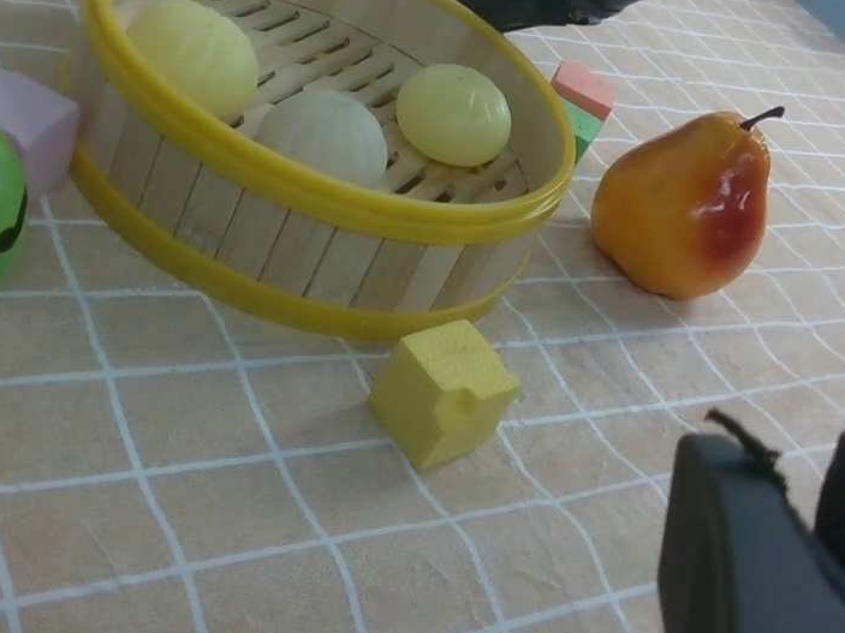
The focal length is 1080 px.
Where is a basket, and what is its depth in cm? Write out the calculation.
Location: (351, 262)
Edge pixels: (83, 35), (535, 233)
Span in the image = √((535 − 83)² + (233 − 35)²) = 493 px
Actual span ≈ 19.1 cm
Depth = focal length × actual span ÷ span in the image = 1080 × 19.1 ÷ 493 = 41.8 cm
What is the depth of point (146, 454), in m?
0.338
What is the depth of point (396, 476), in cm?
37.3
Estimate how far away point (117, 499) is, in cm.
32.1
